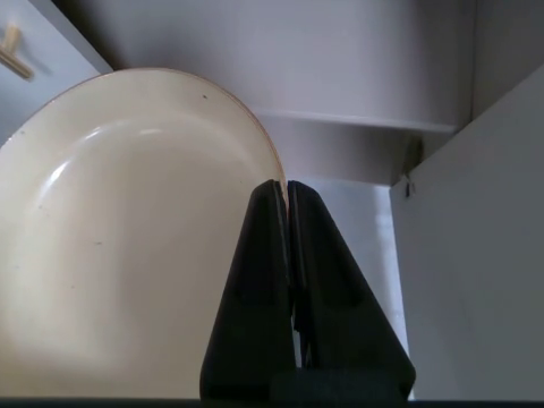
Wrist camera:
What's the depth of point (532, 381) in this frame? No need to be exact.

It's about 31 cm away.

